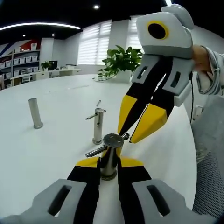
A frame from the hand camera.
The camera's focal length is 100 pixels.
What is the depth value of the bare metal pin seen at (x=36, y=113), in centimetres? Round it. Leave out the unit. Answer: 16
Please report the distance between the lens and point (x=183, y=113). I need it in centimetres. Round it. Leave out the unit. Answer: 39
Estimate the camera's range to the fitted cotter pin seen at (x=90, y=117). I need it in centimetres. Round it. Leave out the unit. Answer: 13
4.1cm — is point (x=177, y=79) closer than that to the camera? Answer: No.
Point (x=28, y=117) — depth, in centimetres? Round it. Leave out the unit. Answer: 19
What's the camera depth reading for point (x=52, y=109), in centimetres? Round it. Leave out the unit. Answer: 26
